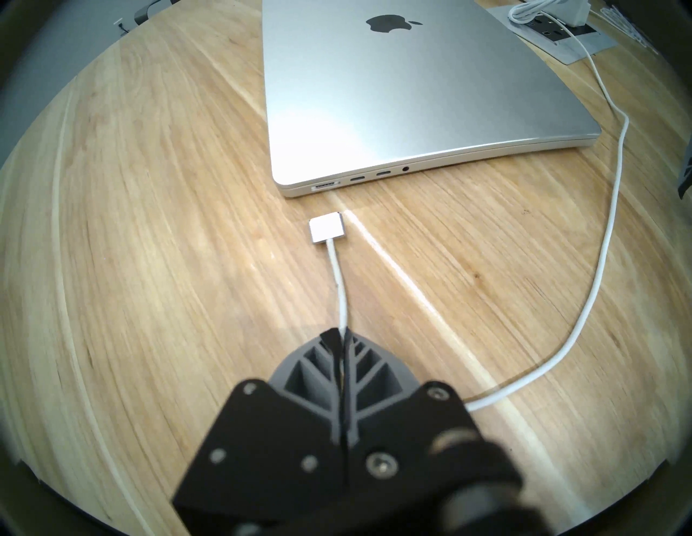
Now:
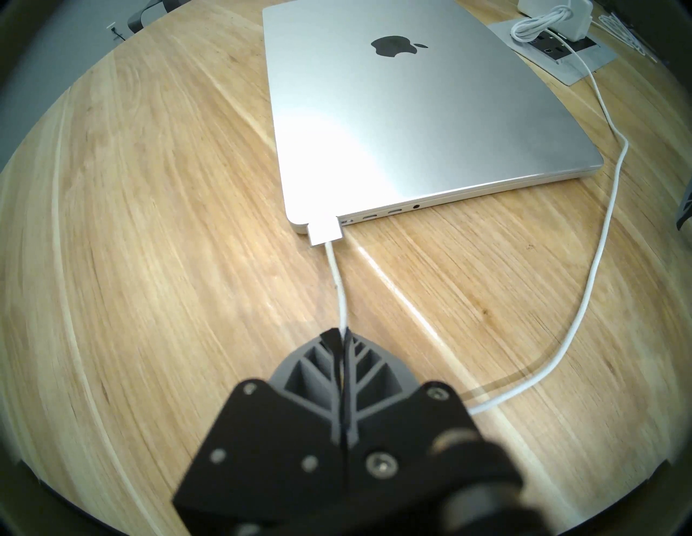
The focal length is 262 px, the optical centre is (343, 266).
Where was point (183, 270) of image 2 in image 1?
[171, 235]
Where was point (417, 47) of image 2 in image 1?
[411, 24]
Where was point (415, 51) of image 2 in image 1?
[410, 27]
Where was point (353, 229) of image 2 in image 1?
[341, 193]
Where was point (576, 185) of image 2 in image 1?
[575, 155]
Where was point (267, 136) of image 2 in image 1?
[260, 108]
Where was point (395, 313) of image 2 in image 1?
[381, 276]
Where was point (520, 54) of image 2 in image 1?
[519, 35]
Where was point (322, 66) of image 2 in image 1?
[317, 41]
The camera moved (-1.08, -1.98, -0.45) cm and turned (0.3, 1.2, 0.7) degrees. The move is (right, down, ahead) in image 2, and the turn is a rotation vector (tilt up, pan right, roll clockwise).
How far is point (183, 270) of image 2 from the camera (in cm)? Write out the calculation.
In image 1: (171, 235)
Lens distortion: too large to triangulate
Depth ~ 15.8 cm
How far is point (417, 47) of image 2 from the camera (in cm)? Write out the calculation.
In image 1: (411, 24)
Lens distortion: too large to triangulate
Depth ~ 19.6 cm
